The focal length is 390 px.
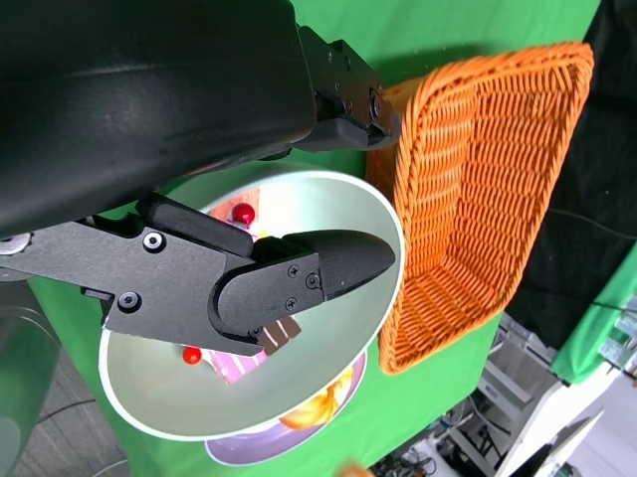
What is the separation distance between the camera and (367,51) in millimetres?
290

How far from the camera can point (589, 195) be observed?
2.583 feet

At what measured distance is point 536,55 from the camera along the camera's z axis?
0.849 feet

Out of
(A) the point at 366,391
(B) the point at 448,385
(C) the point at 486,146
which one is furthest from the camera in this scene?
(B) the point at 448,385

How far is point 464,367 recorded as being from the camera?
70.6 cm

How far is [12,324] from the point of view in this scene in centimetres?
39.8

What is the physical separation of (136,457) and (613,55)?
37.50 inches

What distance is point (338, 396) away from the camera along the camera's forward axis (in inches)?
16.91

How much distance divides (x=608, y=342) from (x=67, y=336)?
3.506 ft

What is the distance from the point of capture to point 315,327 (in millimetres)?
342

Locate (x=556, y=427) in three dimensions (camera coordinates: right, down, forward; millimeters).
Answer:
(844, 687, 1404)

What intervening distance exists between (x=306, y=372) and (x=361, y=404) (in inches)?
11.52

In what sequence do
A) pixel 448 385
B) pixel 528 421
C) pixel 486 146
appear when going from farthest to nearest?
pixel 528 421 → pixel 448 385 → pixel 486 146

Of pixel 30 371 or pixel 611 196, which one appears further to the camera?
pixel 611 196

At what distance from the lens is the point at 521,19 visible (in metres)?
0.36

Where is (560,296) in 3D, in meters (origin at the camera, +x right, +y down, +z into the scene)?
(0.557, 0.135, 0.914)

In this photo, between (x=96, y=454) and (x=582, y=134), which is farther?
(x=96, y=454)

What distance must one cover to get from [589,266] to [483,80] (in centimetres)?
77.4

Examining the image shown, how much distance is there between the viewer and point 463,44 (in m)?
0.34

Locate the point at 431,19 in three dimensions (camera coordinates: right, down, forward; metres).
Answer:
(0.084, -0.174, 0.306)

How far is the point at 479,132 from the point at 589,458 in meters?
5.61

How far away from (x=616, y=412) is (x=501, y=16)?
16.854ft

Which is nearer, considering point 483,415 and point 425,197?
point 425,197
